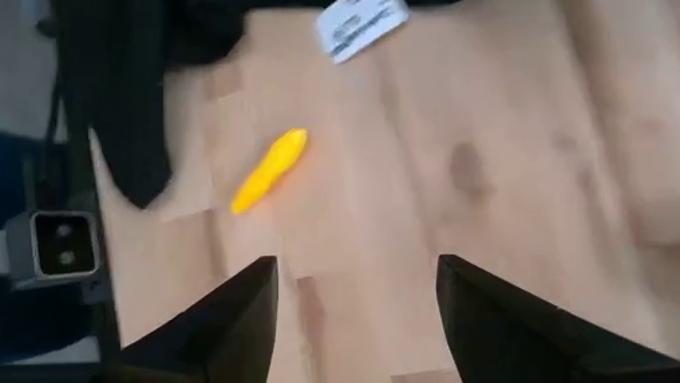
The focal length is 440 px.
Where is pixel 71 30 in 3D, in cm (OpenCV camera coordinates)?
(-19.5, -11.7, 30.7)

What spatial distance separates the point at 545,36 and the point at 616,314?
14.3 cm

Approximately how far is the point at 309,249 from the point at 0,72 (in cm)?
181.2

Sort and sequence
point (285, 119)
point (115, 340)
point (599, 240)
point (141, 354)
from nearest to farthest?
1. point (141, 354)
2. point (599, 240)
3. point (285, 119)
4. point (115, 340)

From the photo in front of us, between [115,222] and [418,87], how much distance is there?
0.742 feet

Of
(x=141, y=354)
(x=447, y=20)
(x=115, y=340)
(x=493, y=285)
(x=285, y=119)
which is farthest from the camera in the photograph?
(x=115, y=340)

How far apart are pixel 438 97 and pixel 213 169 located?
148mm

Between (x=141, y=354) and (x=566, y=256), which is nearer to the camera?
(x=141, y=354)

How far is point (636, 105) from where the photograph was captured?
21.7 cm

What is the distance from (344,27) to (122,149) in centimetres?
16.5

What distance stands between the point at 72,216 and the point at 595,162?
312 mm

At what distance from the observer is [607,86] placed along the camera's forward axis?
221 mm

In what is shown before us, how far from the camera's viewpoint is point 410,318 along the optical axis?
239 mm

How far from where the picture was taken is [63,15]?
0.315 metres

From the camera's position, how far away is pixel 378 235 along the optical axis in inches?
9.76

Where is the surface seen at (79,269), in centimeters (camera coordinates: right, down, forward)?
(-17.1, 5.1, 27.6)

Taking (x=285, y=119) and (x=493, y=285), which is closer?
(x=493, y=285)

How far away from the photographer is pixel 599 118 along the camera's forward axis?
221 millimetres

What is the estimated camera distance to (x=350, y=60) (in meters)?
0.261

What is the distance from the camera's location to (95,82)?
293 millimetres

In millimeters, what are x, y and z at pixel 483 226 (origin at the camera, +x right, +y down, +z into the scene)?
(76, 19, 232)

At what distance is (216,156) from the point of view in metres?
0.283

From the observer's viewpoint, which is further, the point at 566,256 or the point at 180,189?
the point at 180,189
